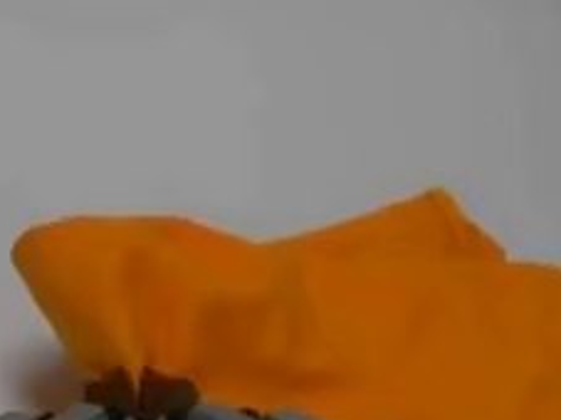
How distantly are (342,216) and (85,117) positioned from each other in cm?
13.7

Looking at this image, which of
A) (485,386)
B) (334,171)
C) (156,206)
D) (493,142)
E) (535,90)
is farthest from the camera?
(535,90)

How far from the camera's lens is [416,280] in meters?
0.370

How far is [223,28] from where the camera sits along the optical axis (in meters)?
0.509

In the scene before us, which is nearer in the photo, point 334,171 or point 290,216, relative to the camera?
point 290,216

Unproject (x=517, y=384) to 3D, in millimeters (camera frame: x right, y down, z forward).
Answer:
(89, 68, 347)

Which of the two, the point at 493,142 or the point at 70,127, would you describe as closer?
the point at 70,127

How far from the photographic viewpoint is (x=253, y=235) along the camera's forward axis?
0.388 meters

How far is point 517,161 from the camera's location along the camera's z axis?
0.514 m

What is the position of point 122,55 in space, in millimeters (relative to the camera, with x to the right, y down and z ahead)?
(-89, -87, 451)

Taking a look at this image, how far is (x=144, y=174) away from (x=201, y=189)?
0.094 feet

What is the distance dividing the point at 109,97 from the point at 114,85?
0.011m

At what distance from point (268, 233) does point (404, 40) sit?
0.774 ft

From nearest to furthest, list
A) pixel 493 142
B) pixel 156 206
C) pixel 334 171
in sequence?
pixel 156 206, pixel 334 171, pixel 493 142

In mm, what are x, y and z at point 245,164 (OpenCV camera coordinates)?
(-19, -23, 423)

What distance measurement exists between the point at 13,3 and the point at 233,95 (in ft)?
0.453

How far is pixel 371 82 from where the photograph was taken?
0.522m

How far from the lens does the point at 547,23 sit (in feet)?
2.197

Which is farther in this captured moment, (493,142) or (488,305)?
(493,142)

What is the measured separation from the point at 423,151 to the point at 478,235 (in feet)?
0.253

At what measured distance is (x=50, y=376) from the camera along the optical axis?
295 mm

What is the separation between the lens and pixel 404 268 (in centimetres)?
37.3

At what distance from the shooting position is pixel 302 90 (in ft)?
1.604
